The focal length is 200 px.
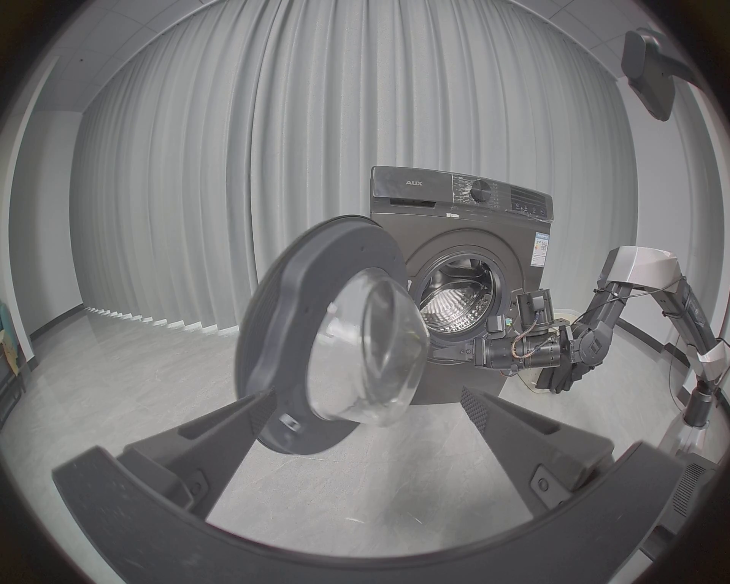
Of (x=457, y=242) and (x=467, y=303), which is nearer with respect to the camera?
(x=457, y=242)

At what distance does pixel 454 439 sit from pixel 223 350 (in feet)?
4.141

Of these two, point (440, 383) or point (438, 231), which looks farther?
point (440, 383)

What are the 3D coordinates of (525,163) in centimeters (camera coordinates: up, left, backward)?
(78.0, -97.7, -85.7)

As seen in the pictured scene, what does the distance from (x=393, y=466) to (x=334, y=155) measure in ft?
4.396

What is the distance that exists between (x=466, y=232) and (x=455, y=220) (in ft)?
0.165

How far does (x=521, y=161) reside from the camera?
34.03 inches

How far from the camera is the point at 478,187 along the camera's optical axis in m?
0.445

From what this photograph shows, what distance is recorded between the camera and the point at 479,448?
1.695 feet

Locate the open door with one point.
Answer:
(304, 305)

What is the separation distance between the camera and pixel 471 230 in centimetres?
50.0

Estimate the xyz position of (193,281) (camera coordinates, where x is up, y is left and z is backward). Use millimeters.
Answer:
(63, 1144, -1070)

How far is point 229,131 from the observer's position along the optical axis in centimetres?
77.0

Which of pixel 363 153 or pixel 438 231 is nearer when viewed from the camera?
pixel 438 231

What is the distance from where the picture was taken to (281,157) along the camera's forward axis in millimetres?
858

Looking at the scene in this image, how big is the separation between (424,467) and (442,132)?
1.440 m

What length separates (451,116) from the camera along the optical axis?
2.645 ft

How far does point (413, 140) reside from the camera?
0.863 meters
